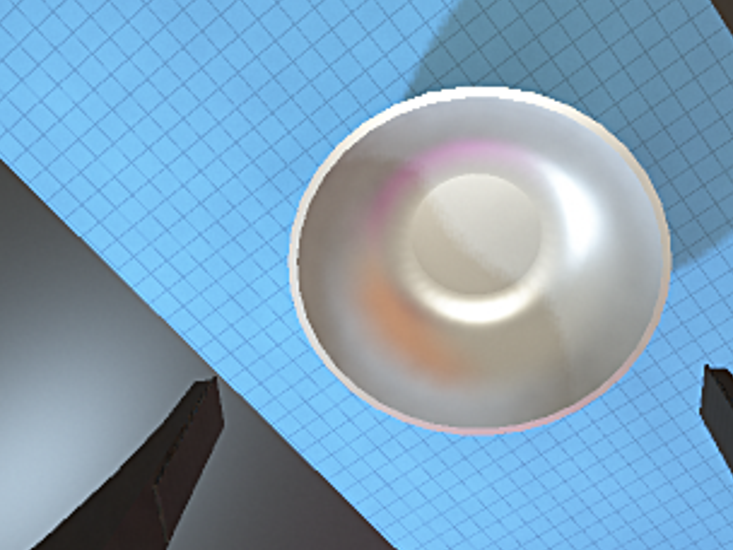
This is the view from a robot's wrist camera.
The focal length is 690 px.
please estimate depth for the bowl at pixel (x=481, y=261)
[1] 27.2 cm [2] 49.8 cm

[1] 27.2 cm

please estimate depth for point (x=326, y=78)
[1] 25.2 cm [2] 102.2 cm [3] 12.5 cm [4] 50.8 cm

[1] 25.2 cm

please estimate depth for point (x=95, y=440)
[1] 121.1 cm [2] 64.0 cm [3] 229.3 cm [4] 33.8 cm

[4] 33.8 cm

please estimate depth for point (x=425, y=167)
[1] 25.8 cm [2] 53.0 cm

[1] 25.8 cm

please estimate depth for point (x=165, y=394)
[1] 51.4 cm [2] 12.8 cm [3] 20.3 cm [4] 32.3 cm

[4] 32.3 cm

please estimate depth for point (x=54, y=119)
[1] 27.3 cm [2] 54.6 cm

[1] 27.3 cm

